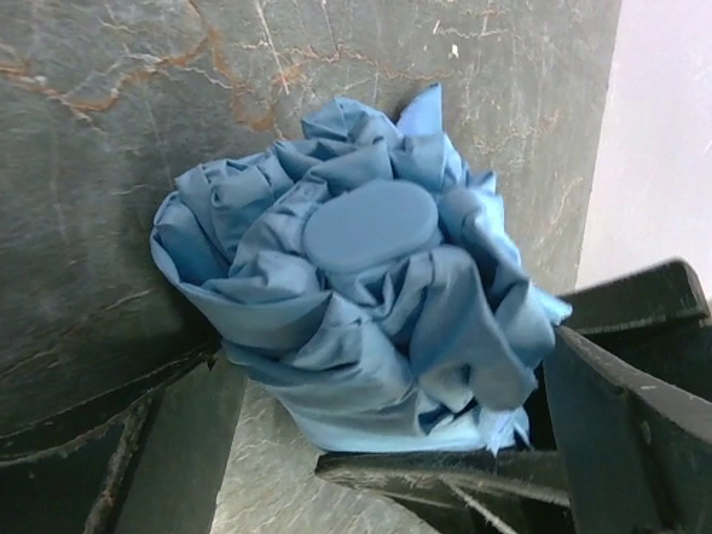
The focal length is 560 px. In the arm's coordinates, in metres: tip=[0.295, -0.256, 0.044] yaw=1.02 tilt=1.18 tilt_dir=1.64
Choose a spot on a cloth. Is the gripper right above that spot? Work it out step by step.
Cloth: at (410, 352)
Where the gripper would land: (274, 320)
Gap right in the image ≈ -0.029 m (measured parallel to the ground, though from here the point appears right of the landing spot)
Gap up in the image ≈ 0.014 m (measured parallel to the ground, though from here the point appears below the landing spot)
Image right, in the arm's axes = (cos(yaw), sin(yaw)) = (cos(1.02), sin(1.02)) = (0.523, 0.852)
Image up, in the arm's axes = (-sin(yaw), cos(yaw)) = (-0.852, 0.523)
Move = gap right × image right + gap up × image up = -0.029 × (0.523, 0.852) + 0.014 × (-0.852, 0.523) = (-0.027, -0.017) m
Target = tip + move = (0.295, -0.256) + (-0.027, -0.017) = (0.268, -0.273) m
Length of the move = √((-0.027)² + (-0.017)²) = 0.032 m
Lined up (within 0.02 m)? 0.032 ≥ 0.02, so no
